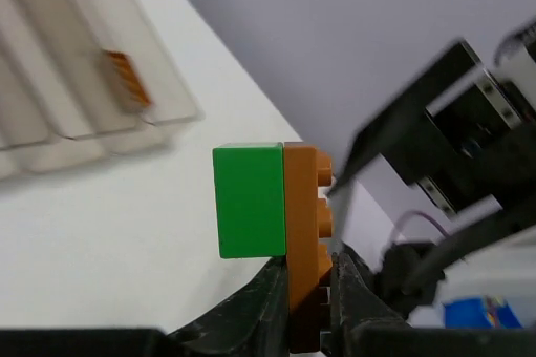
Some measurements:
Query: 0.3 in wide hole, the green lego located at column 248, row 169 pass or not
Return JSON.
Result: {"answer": false}
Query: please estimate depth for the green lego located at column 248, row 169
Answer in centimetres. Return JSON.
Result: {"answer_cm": 11.5}
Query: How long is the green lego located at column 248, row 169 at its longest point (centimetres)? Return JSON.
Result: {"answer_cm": 3.3}
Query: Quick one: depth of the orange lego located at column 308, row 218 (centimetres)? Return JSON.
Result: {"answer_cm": 12.0}
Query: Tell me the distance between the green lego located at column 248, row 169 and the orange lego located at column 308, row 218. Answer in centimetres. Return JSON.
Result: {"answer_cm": 2.2}
